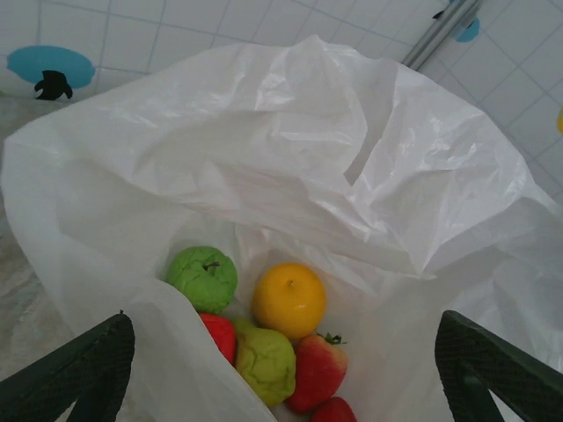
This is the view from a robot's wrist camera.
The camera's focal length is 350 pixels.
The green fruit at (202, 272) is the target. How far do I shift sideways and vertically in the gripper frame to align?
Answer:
left 2.9 in; down 4.8 in
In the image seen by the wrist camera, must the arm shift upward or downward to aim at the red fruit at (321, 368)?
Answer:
down
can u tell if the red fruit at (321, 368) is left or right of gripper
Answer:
right
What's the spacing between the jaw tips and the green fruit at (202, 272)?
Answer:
around 9.2 in
